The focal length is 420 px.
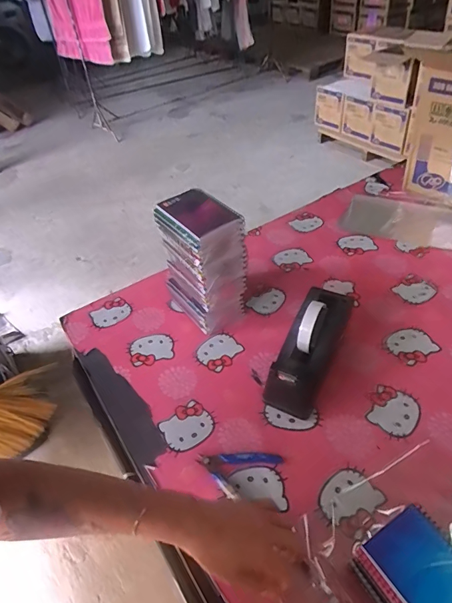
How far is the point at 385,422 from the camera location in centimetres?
62.2

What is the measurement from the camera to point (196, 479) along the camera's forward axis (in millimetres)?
582

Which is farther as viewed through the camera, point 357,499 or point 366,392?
point 366,392

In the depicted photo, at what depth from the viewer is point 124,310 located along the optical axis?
34.05 inches

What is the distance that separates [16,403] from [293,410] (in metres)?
1.16

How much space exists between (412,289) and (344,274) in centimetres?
13.5

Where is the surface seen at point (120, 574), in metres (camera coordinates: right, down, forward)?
(-0.319, 0.828, 1.262)

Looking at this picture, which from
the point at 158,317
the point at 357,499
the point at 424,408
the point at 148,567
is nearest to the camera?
the point at 357,499

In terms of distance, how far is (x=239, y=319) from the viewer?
2.643ft

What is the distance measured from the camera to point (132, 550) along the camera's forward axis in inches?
50.14

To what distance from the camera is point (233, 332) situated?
0.78m

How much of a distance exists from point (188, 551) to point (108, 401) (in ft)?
1.11

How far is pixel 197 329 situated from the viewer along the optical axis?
81.5cm

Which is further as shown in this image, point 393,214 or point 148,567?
point 148,567

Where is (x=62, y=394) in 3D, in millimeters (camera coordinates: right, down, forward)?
(-703, 400, 1786)

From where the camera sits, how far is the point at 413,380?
26.72 inches

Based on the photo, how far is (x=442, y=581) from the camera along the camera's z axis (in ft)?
1.39

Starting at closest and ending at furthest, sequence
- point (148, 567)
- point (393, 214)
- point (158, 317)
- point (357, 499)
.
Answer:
point (357, 499) → point (158, 317) → point (393, 214) → point (148, 567)

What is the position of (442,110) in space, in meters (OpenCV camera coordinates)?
(0.499, -0.440, 0.957)

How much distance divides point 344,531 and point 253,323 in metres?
0.39

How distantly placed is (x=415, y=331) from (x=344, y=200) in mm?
497

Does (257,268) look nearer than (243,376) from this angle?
No

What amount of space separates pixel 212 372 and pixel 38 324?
1966 mm
